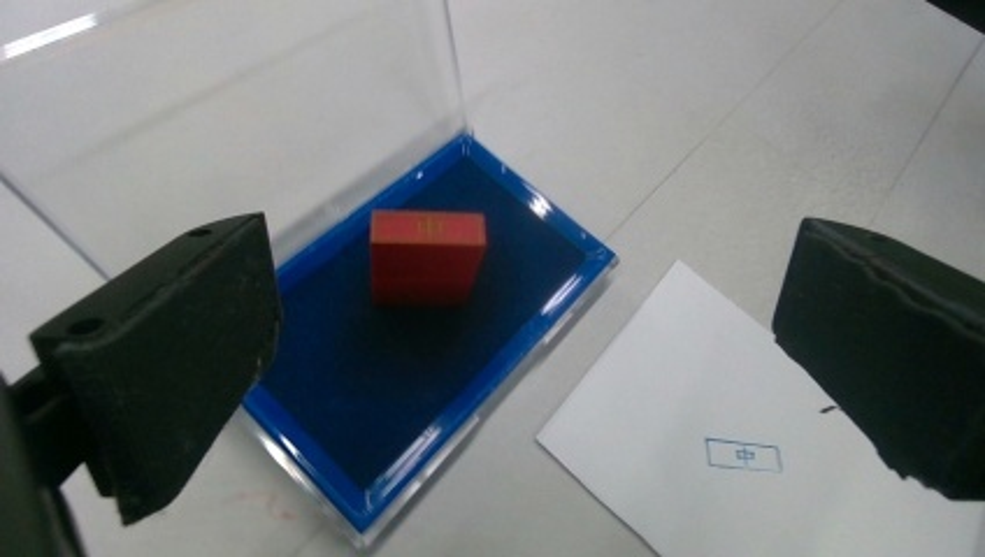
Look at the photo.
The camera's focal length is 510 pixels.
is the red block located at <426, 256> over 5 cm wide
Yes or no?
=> No
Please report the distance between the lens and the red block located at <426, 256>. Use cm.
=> Around 14.6 cm.
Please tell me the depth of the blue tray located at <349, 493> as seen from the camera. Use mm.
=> I'd estimate 146 mm.
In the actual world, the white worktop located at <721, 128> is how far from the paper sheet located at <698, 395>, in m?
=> Estimated: 0.153 m.
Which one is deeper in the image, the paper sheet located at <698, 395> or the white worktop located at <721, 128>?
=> The white worktop, it's more distant.
